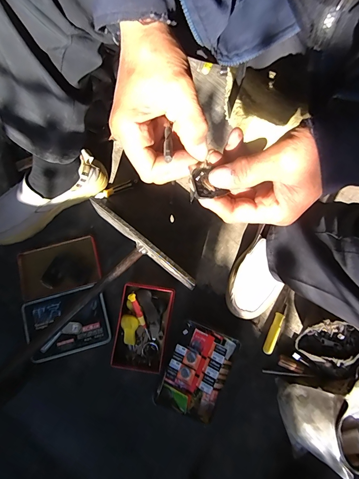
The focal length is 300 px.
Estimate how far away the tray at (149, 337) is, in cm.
56.9
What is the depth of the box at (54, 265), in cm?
60.3
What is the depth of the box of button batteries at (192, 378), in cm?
55.1
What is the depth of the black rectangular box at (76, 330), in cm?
57.9
